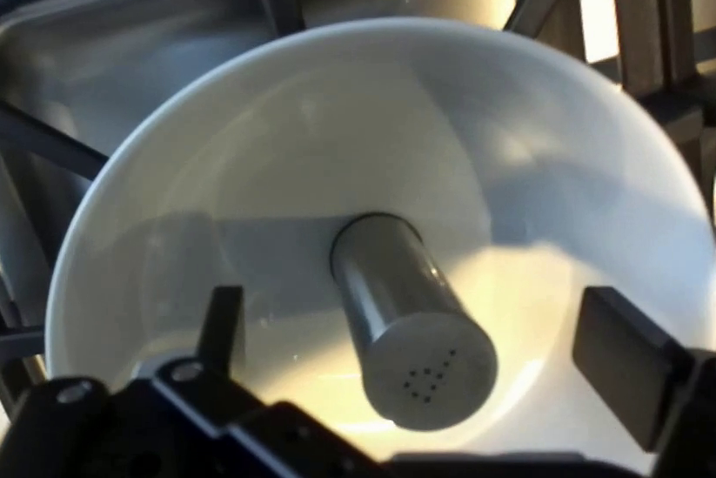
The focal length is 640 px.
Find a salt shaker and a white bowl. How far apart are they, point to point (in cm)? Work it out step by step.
Salt shaker: at (399, 299), depth ≈ 15.7 cm
White bowl: at (291, 117), depth ≈ 20.1 cm
Difference across the image ≈ 5.9 cm
Depth difference = 20.1 − 15.7 = 4.4 cm
Total distance = √(difference across the image² + depth difference²) = √(5.9² + 4.4²) = 7.4 cm
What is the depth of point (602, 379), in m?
0.15
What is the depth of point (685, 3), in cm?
22.9
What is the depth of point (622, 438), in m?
0.20
